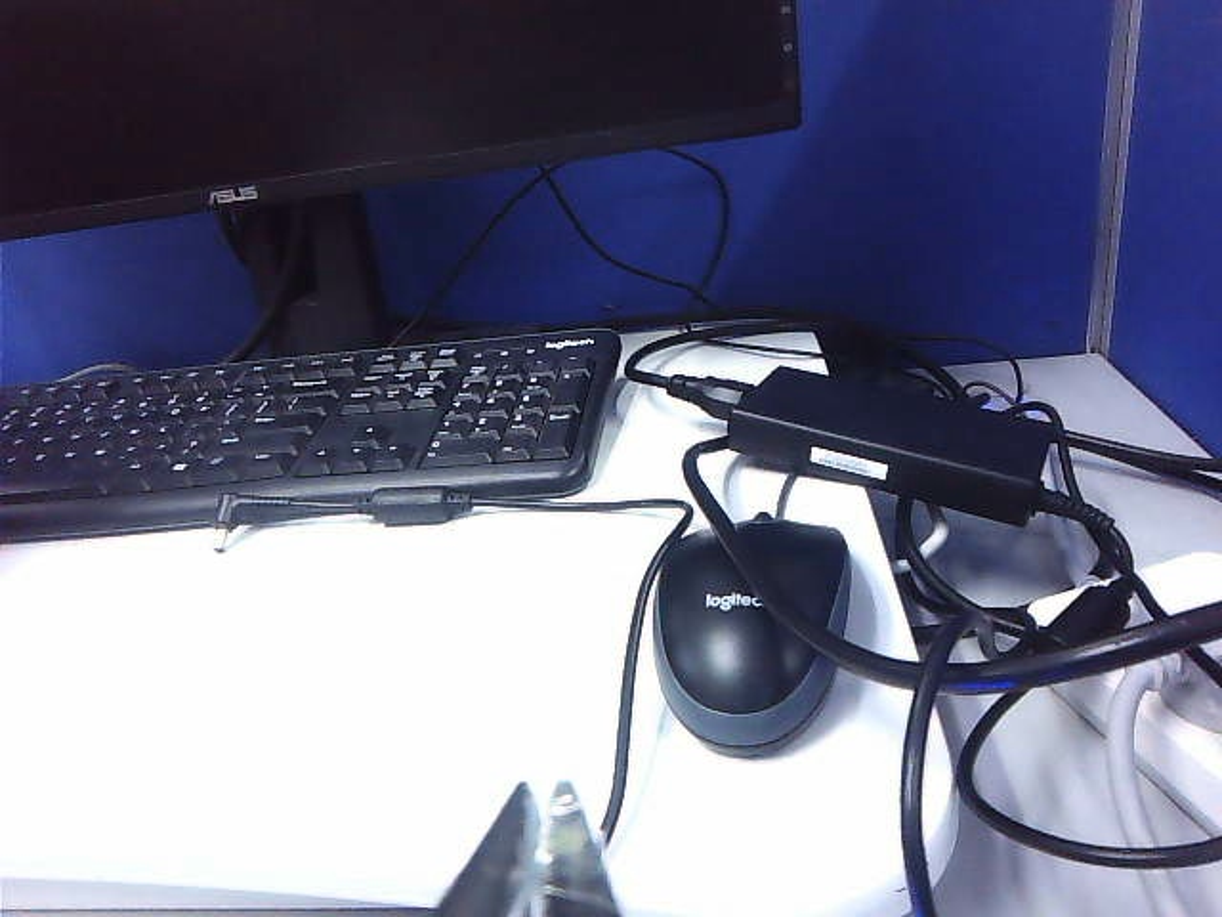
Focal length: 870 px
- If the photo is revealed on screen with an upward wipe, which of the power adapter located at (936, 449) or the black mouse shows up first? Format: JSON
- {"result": "the black mouse"}
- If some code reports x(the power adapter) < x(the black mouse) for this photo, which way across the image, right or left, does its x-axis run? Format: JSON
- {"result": "left"}
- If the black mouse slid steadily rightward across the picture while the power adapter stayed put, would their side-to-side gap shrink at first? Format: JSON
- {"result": "yes"}
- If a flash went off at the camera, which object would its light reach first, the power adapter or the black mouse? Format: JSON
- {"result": "the black mouse"}
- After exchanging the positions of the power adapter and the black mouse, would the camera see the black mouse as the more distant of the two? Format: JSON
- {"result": "yes"}
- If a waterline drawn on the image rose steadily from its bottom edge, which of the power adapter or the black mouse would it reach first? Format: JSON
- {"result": "the black mouse"}
